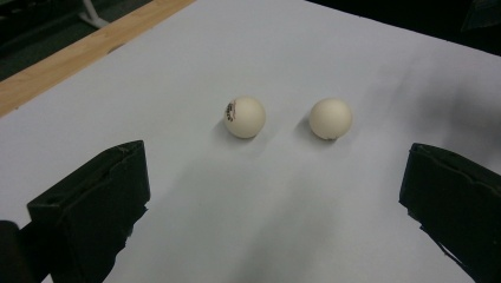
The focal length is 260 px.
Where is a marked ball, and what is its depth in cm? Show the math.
Location: (245, 117)
Edges: (223, 117), (265, 117)
Size in pixels = 265 - 223 = 42 px
Physical size: about 3.8 cm
Depth = focal length * physical size / size in pixels = 260 * 3.8 / 42 = 23.5 cm
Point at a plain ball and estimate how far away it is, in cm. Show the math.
Location: (330, 119)
Edges: (308, 119), (351, 119)
Size in pixels = 351 - 308 = 43 px
Physical size: about 3.8 cm
Depth = focal length * physical size / size in pixels = 260 * 3.8 / 43 = 23.0 cm
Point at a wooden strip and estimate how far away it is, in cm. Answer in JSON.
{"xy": [71, 58], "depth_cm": 37.0}
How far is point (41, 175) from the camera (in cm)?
23.1
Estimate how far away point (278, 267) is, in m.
0.187
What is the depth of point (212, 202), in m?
0.217
